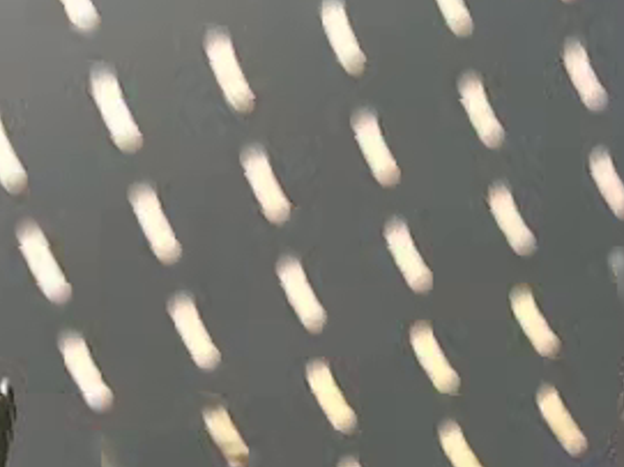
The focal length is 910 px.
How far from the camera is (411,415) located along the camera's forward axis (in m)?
0.178

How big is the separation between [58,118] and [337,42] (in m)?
0.053

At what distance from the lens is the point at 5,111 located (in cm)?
16.5

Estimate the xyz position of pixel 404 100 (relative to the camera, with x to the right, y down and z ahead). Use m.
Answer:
(0.017, -0.025, 0.176)

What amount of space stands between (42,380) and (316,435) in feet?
0.175

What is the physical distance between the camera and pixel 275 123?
172 mm

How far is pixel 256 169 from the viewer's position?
172mm

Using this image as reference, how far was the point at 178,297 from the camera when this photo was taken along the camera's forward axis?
16.9 cm

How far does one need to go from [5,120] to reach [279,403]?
0.073m

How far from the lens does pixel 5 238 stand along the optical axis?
0.164m

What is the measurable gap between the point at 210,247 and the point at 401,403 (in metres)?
0.048

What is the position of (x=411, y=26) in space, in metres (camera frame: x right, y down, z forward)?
(0.018, -0.039, 0.177)

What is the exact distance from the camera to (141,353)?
0.168 metres

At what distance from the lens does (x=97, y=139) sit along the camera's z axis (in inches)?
6.57

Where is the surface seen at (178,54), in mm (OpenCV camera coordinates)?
(-25, -33, 169)

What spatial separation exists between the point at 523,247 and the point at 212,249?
61 mm

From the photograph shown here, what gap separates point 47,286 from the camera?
6.53 inches

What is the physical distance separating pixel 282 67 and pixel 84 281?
5.4 centimetres
